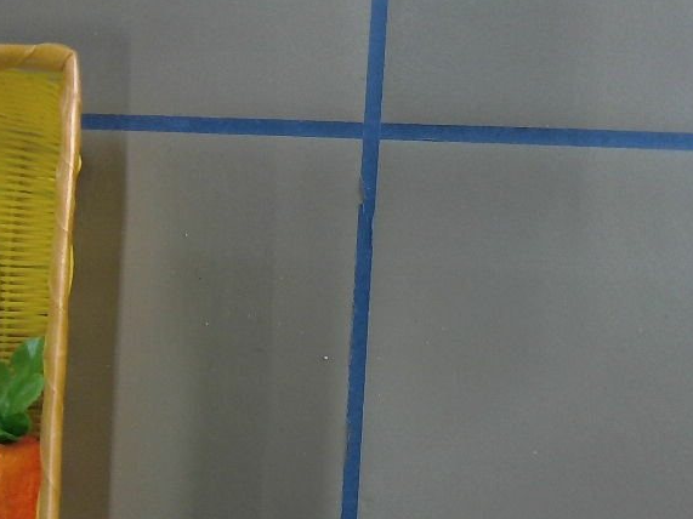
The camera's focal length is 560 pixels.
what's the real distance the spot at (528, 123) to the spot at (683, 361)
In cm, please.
approximately 16.8 centimetres
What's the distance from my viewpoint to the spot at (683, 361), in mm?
approximately 325 millimetres
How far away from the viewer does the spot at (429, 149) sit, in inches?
approximately 13.4 inches
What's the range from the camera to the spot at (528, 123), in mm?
approximately 335 millimetres
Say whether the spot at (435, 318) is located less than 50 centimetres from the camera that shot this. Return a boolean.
true
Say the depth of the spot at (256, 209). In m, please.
approximately 0.350 metres
